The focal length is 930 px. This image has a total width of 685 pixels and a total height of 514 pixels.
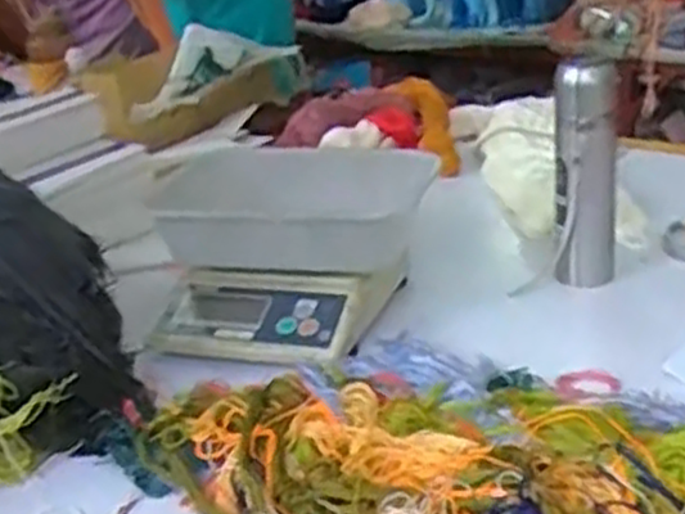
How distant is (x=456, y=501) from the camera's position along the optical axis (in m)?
0.565

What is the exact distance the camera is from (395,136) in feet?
4.748

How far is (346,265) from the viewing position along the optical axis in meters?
0.941

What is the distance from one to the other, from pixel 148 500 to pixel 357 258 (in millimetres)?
340

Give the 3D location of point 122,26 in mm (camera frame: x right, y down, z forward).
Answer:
(-620, -651, 2642)

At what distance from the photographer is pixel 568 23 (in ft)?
8.752

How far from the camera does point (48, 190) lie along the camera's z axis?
3.641ft

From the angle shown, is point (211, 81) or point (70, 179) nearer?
point (70, 179)

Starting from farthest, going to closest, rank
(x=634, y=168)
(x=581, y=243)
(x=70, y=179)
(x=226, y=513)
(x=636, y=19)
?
(x=636, y=19)
(x=634, y=168)
(x=70, y=179)
(x=581, y=243)
(x=226, y=513)

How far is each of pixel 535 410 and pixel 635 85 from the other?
81.62 inches

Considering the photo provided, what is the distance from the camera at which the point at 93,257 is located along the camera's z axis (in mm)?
902

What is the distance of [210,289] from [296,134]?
0.513 metres

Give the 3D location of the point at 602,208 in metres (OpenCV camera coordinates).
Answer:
(0.271, -0.050, 0.959)

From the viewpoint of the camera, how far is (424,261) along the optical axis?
1.522 meters

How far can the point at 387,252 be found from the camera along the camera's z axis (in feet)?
3.075

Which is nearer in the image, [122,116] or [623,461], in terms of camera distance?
[623,461]

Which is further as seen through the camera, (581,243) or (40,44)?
(40,44)

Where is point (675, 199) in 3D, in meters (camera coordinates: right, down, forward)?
(0.447, -0.077, 1.232)

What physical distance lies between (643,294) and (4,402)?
0.632 m

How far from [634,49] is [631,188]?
4.723 ft

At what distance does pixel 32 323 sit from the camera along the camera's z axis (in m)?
0.782

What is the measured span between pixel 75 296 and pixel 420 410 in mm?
358

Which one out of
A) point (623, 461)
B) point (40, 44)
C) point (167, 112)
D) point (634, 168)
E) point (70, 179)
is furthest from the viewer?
point (40, 44)
